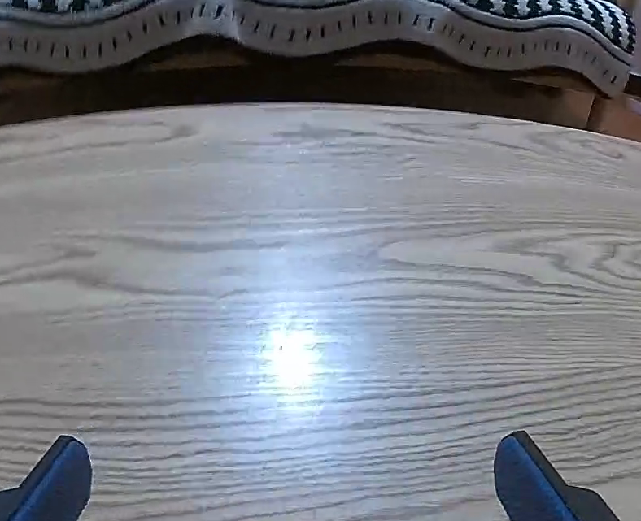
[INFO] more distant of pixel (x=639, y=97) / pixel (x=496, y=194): Pixel (x=639, y=97).
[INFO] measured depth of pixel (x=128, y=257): 11 in.
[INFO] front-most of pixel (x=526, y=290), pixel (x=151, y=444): Pixel (x=151, y=444).
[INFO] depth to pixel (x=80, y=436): 8 in.
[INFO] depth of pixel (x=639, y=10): 66 in.
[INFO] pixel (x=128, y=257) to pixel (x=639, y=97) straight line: 98 in.
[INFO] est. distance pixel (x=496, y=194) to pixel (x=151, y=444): 12 in.
